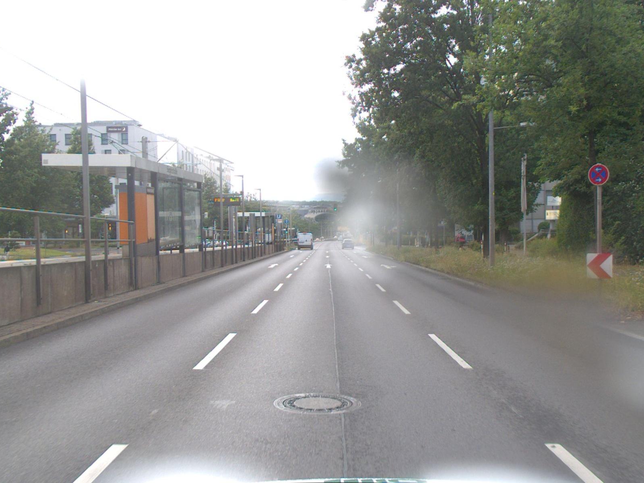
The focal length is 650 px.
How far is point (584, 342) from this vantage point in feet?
32.0

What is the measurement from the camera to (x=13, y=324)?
35.4ft

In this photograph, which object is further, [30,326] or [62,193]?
[62,193]

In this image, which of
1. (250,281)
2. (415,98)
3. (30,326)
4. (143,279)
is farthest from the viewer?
(415,98)

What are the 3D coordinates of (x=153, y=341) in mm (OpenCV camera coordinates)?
(-2578, 1449, 10030)

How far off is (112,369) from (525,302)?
11.1 metres

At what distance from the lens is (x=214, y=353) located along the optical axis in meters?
8.96

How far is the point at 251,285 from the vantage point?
21.7 m

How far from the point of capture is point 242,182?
40.2 m

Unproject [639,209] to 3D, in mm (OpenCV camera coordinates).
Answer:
(12938, -1229, 26092)

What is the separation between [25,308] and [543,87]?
41.7 ft

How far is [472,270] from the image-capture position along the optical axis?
23758 millimetres

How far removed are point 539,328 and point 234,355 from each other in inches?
224

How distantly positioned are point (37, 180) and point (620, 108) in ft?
177

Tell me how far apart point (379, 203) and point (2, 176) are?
3085 cm

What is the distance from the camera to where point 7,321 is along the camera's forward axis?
10.6 metres

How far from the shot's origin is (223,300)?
54.4 ft

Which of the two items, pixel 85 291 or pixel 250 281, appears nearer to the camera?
pixel 85 291

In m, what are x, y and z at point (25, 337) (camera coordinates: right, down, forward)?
(-4.43, 1.36, 9.88)

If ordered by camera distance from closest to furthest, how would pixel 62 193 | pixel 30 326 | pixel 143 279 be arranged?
pixel 30 326 < pixel 143 279 < pixel 62 193

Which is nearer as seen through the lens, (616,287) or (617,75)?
(617,75)

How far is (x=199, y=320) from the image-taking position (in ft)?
41.2

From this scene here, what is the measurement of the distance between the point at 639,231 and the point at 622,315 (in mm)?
15856
